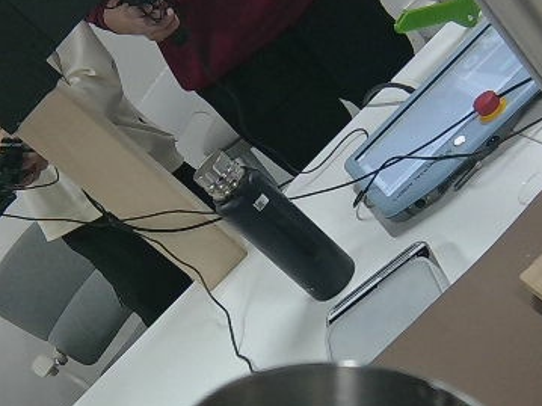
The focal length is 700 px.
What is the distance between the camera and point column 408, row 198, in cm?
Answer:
It's about 83.9cm away.
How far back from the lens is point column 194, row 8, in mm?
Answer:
About 1356mm from the camera.
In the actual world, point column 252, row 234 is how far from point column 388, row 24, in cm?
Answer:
Approximately 82.3cm.
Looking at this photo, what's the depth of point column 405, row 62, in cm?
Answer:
Approximately 151.7cm.
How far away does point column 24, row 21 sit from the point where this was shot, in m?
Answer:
I'd say 0.976m.
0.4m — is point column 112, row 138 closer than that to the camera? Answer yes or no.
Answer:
no
